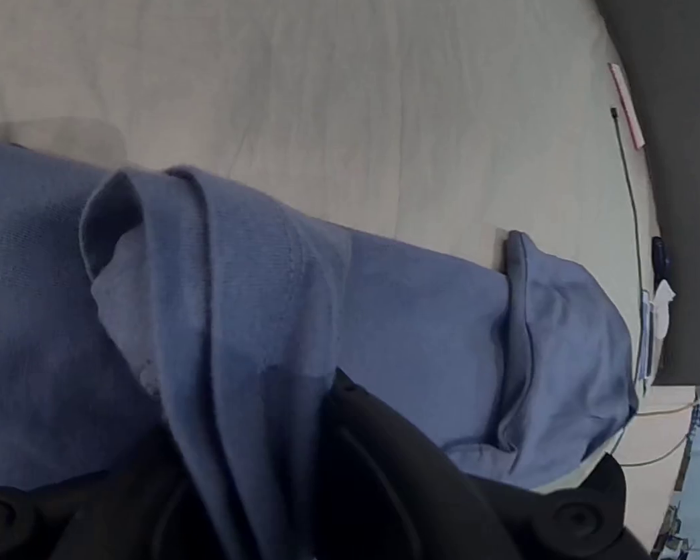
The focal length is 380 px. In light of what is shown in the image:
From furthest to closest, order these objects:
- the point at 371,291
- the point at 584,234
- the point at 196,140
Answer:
the point at 584,234
the point at 371,291
the point at 196,140

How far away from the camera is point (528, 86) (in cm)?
28.6

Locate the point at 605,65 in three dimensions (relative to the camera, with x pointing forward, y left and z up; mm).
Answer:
(602, -559, 405)

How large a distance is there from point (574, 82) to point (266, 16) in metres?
0.44

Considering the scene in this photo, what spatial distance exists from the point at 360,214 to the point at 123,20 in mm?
120

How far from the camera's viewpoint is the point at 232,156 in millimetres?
121

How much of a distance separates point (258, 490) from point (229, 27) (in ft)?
0.50

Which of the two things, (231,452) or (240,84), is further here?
(240,84)

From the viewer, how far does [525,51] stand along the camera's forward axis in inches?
11.68

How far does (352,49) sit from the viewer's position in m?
0.16

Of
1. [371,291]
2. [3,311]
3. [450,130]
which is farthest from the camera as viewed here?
[450,130]

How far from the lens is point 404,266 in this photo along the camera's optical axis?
166 mm

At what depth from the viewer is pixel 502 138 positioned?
9.48 inches

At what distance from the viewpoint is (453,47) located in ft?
0.70

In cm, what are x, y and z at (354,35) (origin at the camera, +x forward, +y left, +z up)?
(15.8, -0.6, 11.7)

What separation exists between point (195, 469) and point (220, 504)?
10 millimetres

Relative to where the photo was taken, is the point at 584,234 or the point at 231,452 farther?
the point at 584,234

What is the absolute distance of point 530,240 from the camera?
0.24m

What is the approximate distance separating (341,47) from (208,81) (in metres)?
0.07

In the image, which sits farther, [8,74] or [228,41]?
[228,41]

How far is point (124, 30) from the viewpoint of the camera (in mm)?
92

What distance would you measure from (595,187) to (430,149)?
1.072 feet

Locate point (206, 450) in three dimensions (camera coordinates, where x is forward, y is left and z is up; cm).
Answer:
(7.1, 2.8, -3.6)
